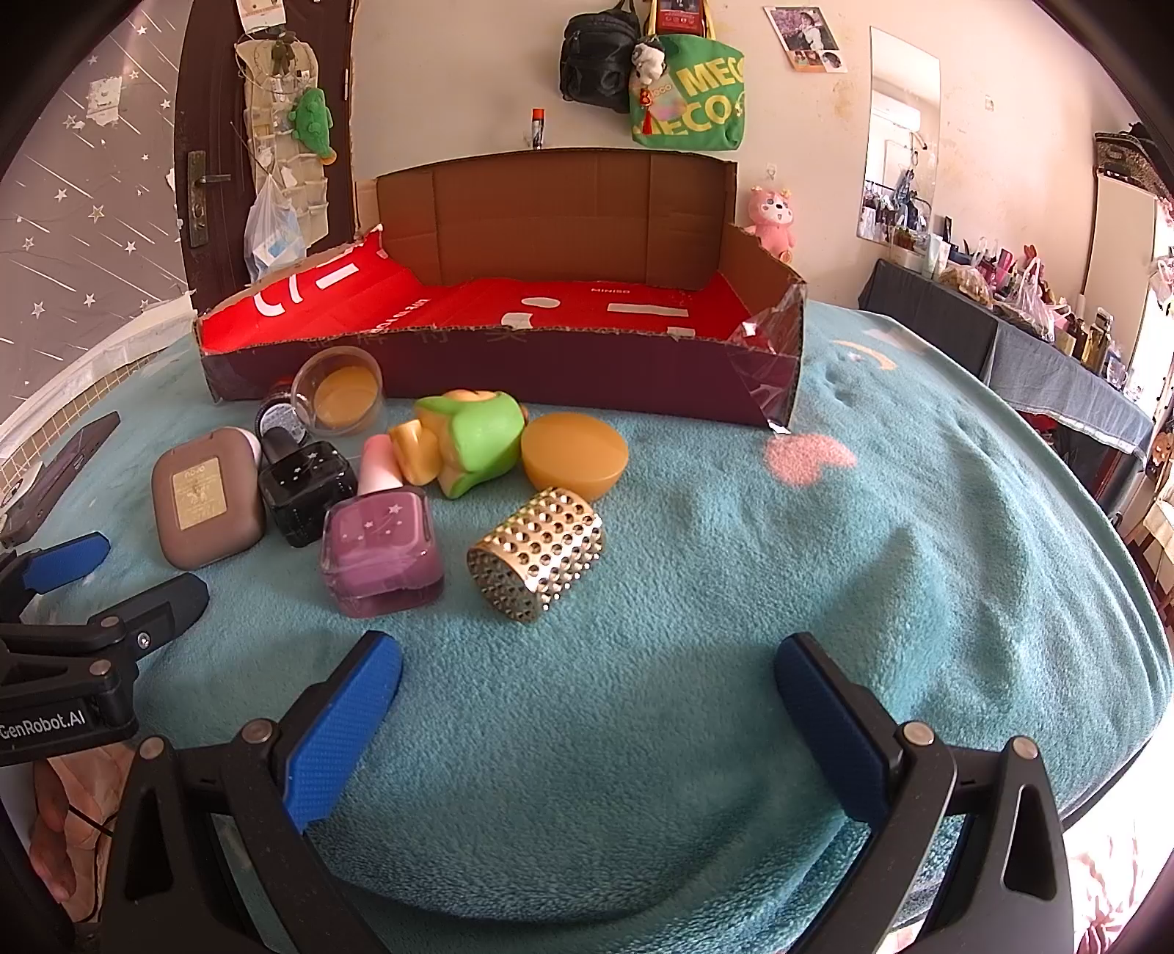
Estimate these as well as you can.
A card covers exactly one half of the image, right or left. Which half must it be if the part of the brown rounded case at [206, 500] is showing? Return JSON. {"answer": "right"}
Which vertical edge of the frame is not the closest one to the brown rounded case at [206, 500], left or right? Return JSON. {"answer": "right"}
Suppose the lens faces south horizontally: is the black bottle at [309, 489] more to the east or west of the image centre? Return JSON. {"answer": "east"}
